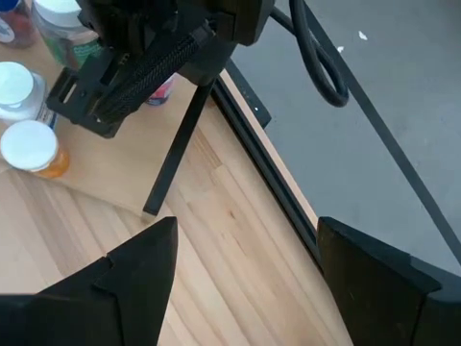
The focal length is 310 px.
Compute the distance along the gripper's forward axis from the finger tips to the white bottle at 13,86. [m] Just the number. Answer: 0.177
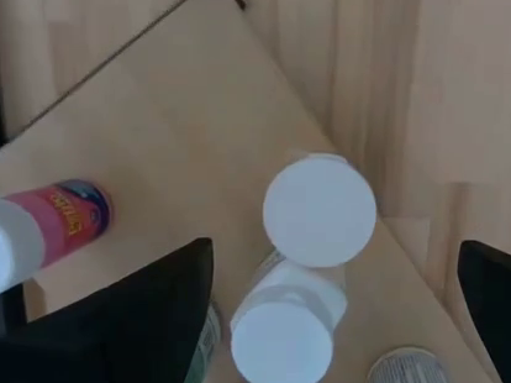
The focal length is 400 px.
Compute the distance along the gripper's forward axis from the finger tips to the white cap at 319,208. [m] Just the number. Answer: 0.049
